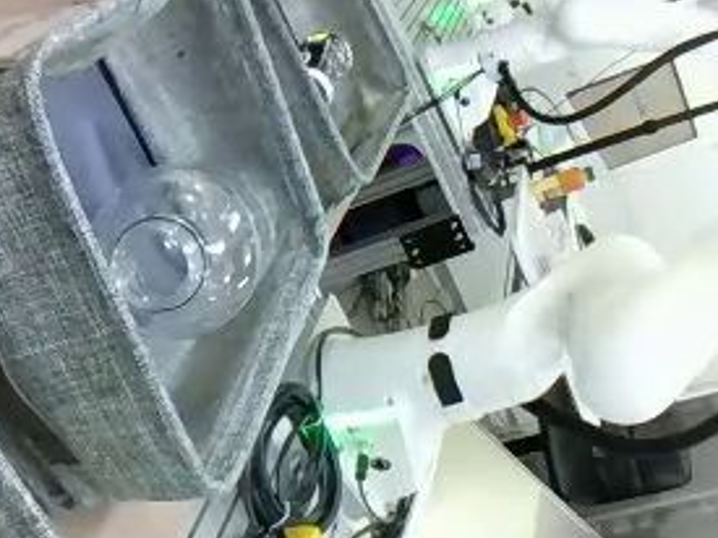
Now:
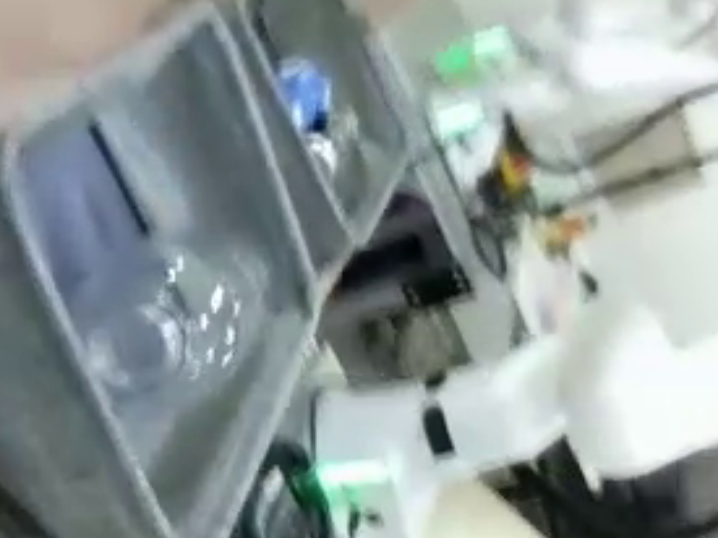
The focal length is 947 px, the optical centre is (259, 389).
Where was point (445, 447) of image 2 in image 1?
[450, 394]
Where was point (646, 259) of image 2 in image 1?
[641, 210]
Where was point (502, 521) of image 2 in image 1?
[505, 467]
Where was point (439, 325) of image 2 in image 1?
[438, 283]
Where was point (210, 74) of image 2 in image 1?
[217, 9]
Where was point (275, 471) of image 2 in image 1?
[283, 417]
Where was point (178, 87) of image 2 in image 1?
[186, 22]
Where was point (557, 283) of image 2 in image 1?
[554, 236]
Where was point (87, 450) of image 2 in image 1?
[113, 365]
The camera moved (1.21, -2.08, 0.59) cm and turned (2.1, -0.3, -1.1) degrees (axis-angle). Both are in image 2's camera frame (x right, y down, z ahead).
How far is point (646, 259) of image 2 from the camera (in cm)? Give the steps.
Same point in image 1: (641, 210)
Lens distortion: too large to triangulate
Depth by eye: about 306.0 cm
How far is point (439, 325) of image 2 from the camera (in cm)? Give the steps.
Same point in image 1: (438, 283)
Lens distortion: small
Without the rotation = (438, 283) rotated by (-2.1, 0.3, 1.1) degrees = (444, 321)
Shift in x = 444 - 439 = 5 px, too small to triangulate
Depth by eye: about 214.7 cm
